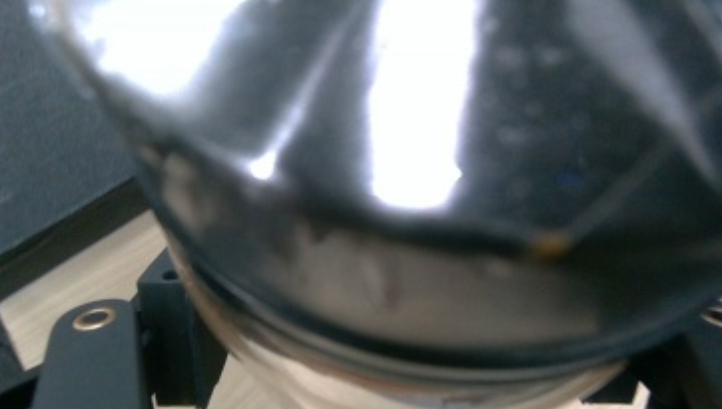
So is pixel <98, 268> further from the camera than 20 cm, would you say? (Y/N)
Y.
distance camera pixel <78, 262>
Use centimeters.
Approximately 29.5 cm.
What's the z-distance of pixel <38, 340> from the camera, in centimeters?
Pixel <38, 340> sits about 26.5 cm away.
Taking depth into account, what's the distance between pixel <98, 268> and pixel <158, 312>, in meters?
It comes to 0.273 m.
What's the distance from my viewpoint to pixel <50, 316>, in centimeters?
27.6 cm or so.
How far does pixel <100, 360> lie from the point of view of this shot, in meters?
The depth is 0.056 m.
